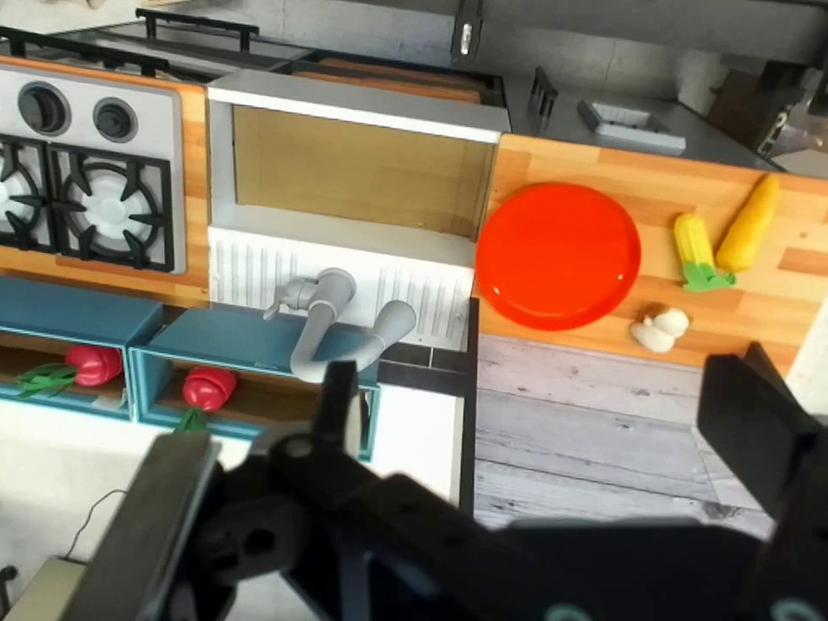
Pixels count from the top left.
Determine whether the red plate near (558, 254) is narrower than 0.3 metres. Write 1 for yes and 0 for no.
1
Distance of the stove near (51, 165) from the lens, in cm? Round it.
Around 73 centimetres.
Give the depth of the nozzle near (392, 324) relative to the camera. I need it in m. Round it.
I'd say 0.71 metres.
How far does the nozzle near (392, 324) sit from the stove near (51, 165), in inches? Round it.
I get 17 inches.
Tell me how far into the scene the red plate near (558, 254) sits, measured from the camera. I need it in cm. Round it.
The red plate near (558, 254) sits about 71 centimetres away.
